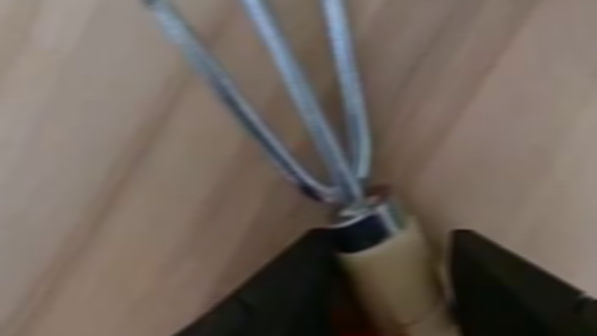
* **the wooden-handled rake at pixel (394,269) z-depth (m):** 0.100
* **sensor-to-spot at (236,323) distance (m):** 0.069
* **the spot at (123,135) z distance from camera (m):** 0.106
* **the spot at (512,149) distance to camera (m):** 0.106
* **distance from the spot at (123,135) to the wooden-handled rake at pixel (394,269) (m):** 0.058
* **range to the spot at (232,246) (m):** 0.110
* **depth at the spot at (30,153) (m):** 0.106
